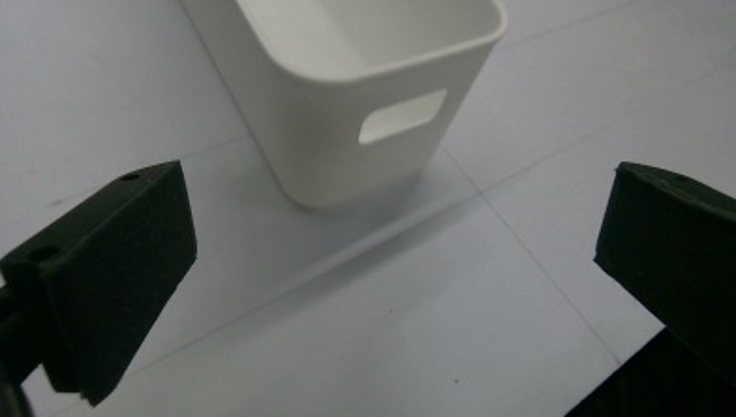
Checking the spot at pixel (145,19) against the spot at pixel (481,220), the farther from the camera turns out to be the spot at pixel (145,19).
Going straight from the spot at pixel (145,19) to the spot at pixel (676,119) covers 15 inches.
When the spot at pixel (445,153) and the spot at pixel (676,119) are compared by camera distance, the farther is the spot at pixel (676,119).
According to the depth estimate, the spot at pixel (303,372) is 7 inches from the camera.
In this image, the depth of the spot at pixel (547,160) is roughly 10 inches.
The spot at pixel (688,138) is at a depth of 11 inches.
